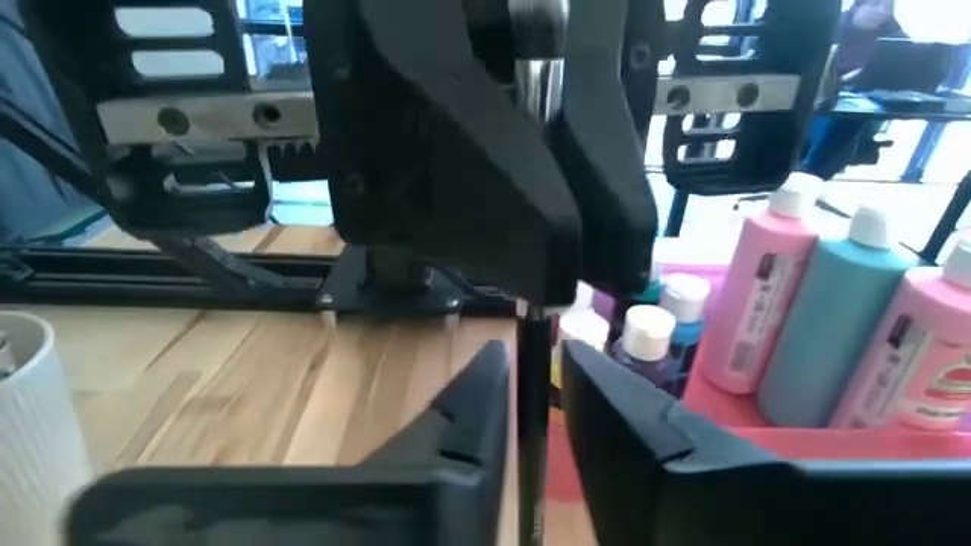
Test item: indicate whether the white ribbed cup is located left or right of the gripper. Left.
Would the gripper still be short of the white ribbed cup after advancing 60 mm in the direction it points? Yes.
